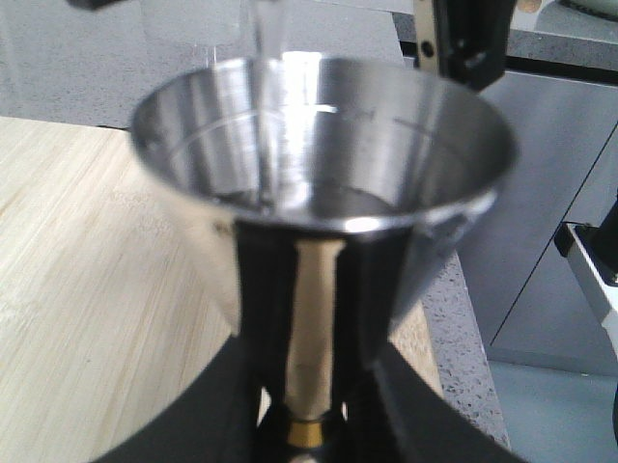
Checking: how far is point (187, 342) from my camera right now?
18.9 cm.
Need to know the nearer one: point (55, 168) or point (310, 390).
Point (310, 390).
So how far away from us is point (132, 195) in this picture?
25.8 cm.
Point (189, 88) or point (558, 68), which one's closer?
Point (189, 88).
Straight-line distance, point (558, 68) to point (50, 322)?
76.1 cm.
What's the as-the-crow-flies distance from point (310, 390) to point (189, 88)?
6.1 cm.
Looking at this photo, what's the depth of point (50, 322)?
18.9 cm.
